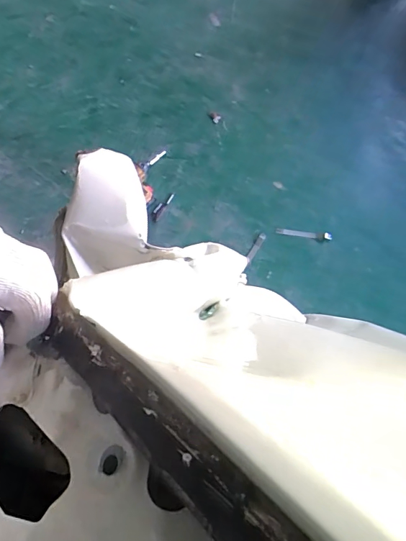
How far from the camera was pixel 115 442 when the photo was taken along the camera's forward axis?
0.775ft

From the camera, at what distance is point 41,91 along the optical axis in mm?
1988

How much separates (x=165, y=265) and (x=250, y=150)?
1.62 metres

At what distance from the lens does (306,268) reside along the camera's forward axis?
167.3 cm

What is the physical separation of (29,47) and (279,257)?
1.58m

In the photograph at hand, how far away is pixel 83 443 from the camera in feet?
0.80

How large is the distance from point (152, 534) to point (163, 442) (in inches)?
1.96

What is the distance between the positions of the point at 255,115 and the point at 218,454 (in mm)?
1955

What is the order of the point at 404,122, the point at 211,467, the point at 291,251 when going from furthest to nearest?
1. the point at 404,122
2. the point at 291,251
3. the point at 211,467

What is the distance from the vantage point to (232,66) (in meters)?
2.04

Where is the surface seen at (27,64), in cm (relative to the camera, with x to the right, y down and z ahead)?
(-81.2, -95.6, 200.6)

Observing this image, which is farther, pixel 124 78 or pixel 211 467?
pixel 124 78

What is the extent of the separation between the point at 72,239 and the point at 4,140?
1.78 m

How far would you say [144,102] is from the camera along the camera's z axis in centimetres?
199.8

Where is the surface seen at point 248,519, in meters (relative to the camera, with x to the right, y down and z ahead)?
(0.018, 0.096, 0.166)

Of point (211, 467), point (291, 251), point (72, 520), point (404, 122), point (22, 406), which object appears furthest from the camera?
point (404, 122)

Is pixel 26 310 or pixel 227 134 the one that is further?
pixel 227 134

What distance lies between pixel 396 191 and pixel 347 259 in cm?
38.3

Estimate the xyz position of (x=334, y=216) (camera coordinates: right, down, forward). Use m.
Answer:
(0.531, -0.220, 1.748)

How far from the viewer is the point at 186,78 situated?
82.38 inches

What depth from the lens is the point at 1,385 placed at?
11.13 inches

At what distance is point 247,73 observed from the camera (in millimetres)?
2021

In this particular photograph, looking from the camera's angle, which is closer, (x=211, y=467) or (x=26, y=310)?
(x=211, y=467)
